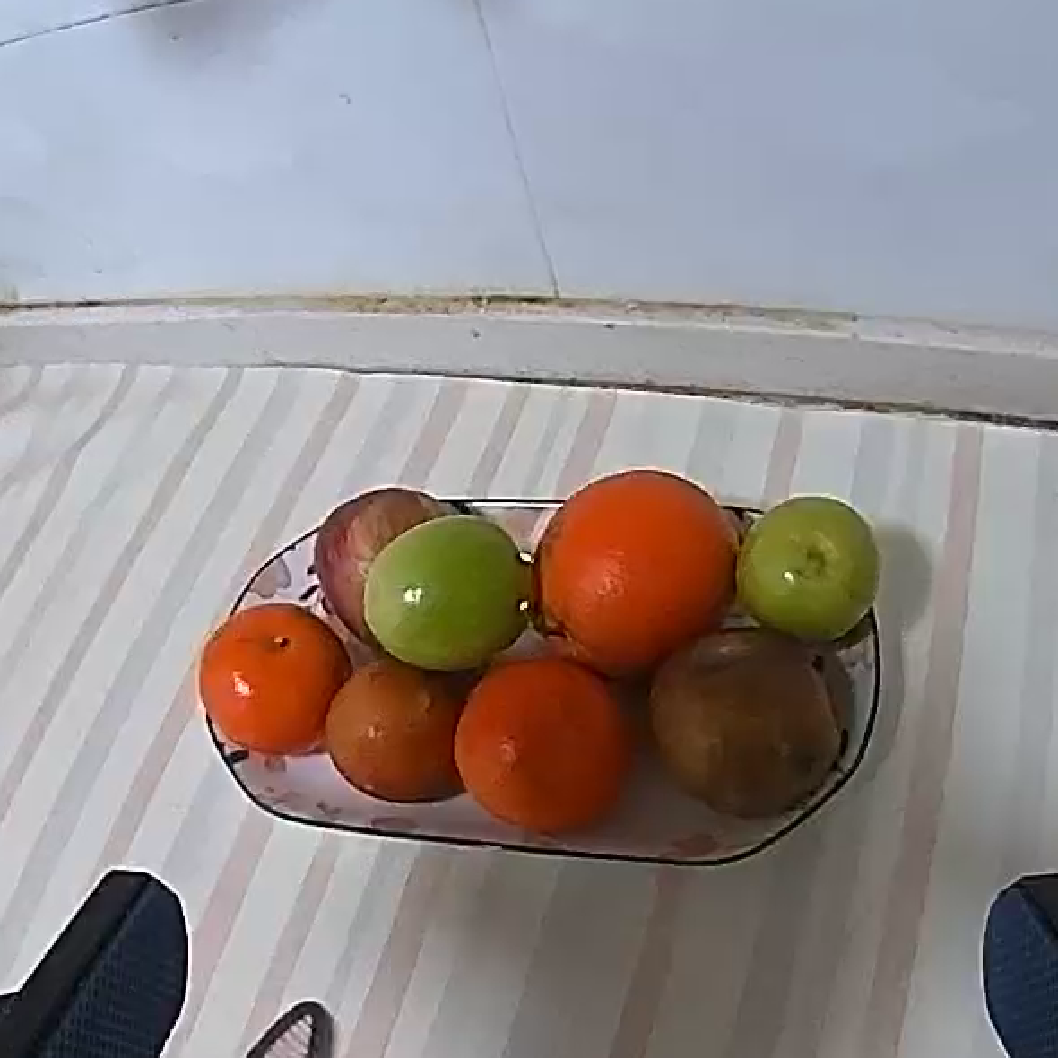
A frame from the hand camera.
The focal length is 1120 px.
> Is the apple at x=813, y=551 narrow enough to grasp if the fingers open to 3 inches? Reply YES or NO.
YES.
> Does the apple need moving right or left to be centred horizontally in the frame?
Left.
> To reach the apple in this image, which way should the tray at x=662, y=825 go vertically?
Up.
